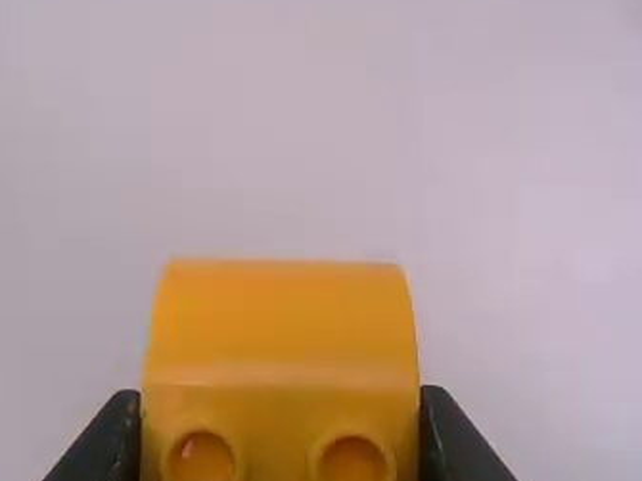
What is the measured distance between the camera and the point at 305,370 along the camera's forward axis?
8.8 centimetres

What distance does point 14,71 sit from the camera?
0.336 meters

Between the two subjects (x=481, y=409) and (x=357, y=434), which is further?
(x=481, y=409)

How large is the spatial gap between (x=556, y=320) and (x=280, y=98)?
13.6 cm

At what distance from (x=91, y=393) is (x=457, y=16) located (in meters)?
0.211

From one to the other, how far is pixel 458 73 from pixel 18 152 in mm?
196

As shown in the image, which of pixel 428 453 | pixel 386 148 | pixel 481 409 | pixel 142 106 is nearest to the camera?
pixel 428 453

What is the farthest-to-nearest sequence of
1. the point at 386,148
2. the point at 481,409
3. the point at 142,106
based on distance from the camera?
the point at 142,106 > the point at 386,148 > the point at 481,409

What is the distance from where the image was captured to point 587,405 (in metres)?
0.267

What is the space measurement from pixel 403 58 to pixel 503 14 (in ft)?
0.139

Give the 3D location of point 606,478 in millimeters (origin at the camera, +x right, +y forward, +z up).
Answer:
(93, 262, -77)

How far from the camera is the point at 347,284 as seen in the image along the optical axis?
0.099 metres

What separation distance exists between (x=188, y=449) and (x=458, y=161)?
22.0cm

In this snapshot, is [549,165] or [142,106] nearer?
[549,165]

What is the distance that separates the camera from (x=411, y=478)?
8.7 centimetres

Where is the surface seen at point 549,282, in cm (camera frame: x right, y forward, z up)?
(8.0, 27.5, -1.4)

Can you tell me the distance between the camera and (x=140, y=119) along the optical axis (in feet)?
1.044

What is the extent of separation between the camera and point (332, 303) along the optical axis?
9.5 cm

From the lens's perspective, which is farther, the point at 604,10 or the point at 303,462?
the point at 604,10

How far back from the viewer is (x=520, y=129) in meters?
0.286

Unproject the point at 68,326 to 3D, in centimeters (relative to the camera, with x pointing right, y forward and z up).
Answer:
(-10.5, 30.8, -3.6)

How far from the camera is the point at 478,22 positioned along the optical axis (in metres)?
0.296
